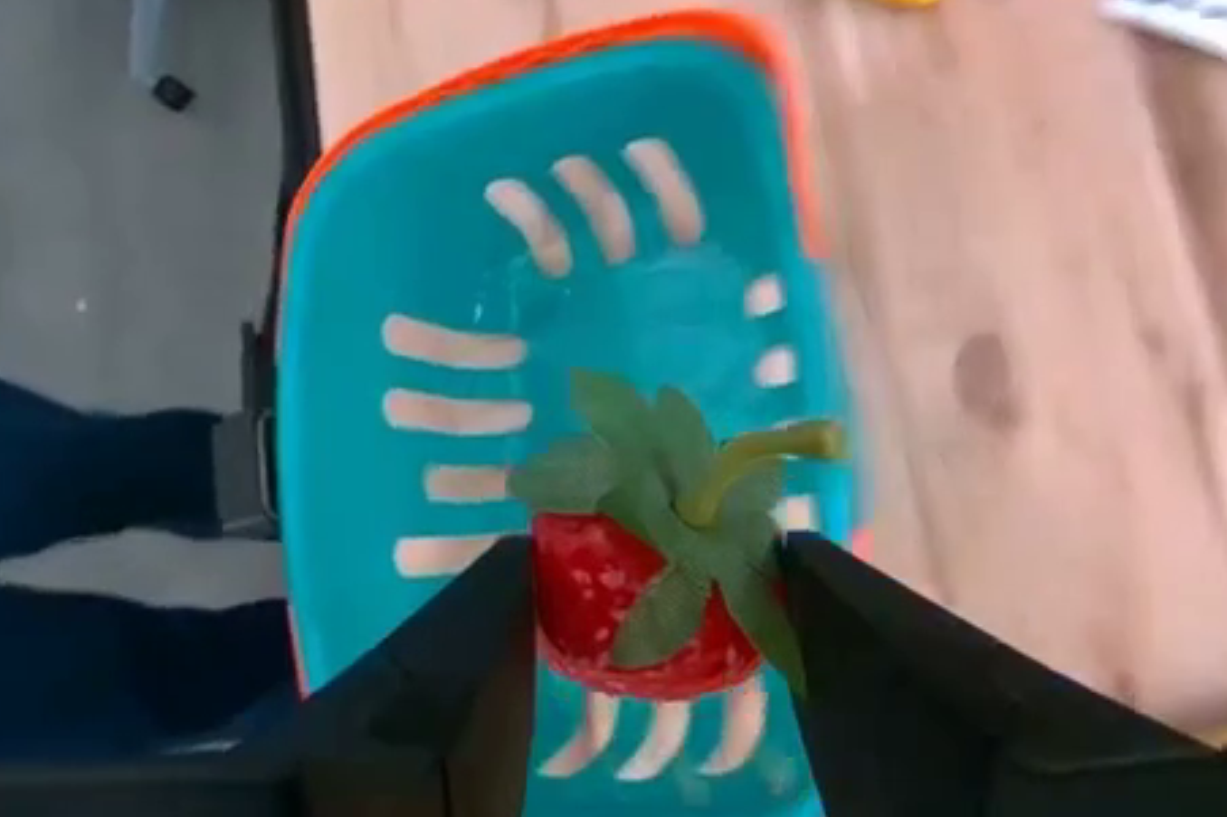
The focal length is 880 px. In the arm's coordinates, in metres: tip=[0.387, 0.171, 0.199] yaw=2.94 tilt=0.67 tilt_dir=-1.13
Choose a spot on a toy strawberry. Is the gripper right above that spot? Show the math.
Toy strawberry: at (644, 582)
Where the gripper would land: (671, 572)
Error right in the image ~ 0.000 m
Error up in the image ~ -0.001 m
Image right, in the arm's axes = (cos(yaw), sin(yaw)) = (cos(2.94), sin(2.94)) = (-0.980, 0.200)
Image up, in the arm's axes = (-sin(yaw), cos(yaw)) = (-0.200, -0.980)
Move = error right * image right + error up * image up = 0.000 * (-0.980, 0.200) + (-0.001) * (-0.200, -0.980) = (0.000, 0.001) m
New position = tip + move = (0.387, 0.171) + (0.000, 0.001) = (0.387, 0.172) m
Distance to move = sqrt(0.000**2 + 0.001**2) = 0.001 m
Lined up (within 0.02 m)? 0.001 < 0.02, so yes
